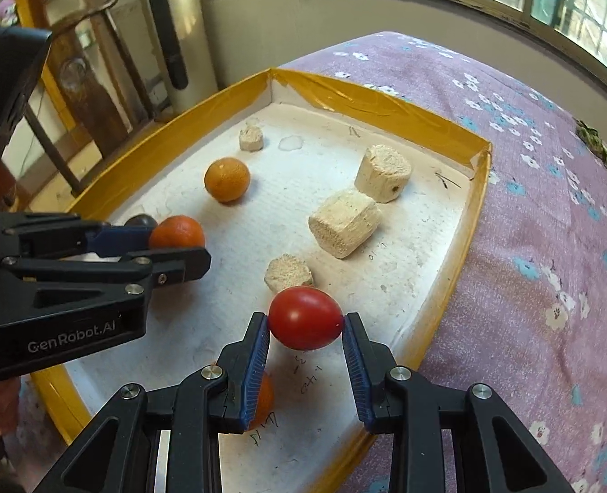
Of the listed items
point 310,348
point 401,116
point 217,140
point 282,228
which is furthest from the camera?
point 217,140

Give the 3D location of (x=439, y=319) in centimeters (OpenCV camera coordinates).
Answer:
(5.7, 3.0, 10.3)

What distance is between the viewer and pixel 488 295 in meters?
0.148

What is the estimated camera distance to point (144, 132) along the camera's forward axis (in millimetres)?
758

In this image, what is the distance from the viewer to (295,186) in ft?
0.659

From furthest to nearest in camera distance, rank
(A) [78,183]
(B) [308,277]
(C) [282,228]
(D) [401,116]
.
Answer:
(A) [78,183] → (D) [401,116] → (C) [282,228] → (B) [308,277]

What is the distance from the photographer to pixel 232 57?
1.530 meters

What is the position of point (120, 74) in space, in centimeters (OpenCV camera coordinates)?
(-119.9, -113.3, 125.8)

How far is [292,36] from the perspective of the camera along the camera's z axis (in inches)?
47.42

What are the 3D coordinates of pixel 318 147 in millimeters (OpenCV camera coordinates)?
(13, -85, 226)

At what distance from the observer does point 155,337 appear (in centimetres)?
14.1

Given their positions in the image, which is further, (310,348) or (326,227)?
(326,227)

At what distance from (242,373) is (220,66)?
2.166m

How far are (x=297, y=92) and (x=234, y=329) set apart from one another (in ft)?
0.763

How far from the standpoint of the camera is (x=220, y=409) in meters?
0.061

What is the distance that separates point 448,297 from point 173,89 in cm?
197.0

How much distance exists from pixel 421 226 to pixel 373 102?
12.3cm

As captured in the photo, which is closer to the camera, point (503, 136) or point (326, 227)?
point (326, 227)

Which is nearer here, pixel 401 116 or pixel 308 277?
pixel 308 277

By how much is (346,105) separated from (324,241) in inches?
5.97

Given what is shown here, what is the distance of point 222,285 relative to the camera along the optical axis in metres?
0.159

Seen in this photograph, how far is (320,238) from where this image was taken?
16.2cm

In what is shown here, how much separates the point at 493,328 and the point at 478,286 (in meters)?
0.029
